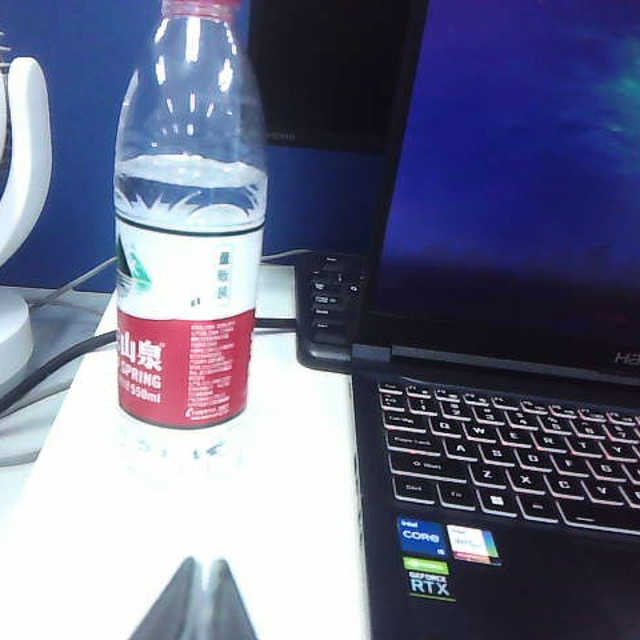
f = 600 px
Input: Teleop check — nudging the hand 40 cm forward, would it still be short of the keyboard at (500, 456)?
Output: no
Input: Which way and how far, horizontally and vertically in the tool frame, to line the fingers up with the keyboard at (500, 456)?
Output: 12.7 cm right; 13.0 cm down
